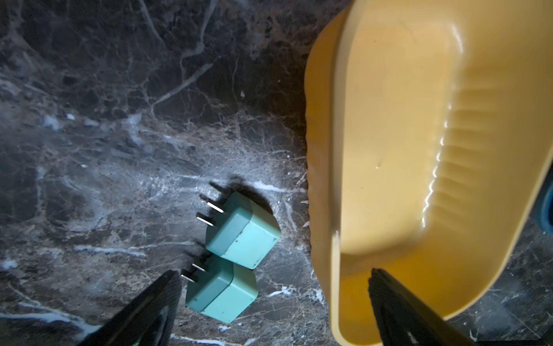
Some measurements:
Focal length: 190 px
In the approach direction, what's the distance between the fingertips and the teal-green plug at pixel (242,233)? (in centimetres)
Estimated 4.3 cm.
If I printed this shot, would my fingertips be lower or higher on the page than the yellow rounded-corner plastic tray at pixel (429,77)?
The fingertips are lower in the shot.
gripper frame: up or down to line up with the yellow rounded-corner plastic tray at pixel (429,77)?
It's up.
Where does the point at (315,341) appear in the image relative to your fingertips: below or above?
The point at (315,341) appears below the fingertips in the image.
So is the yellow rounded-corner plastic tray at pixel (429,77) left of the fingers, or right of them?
I'm going with right.
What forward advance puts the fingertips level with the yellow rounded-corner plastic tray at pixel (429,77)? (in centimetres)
Looks like 11.3 cm.
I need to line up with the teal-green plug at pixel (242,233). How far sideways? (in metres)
I'd say 0.021 m to the left.
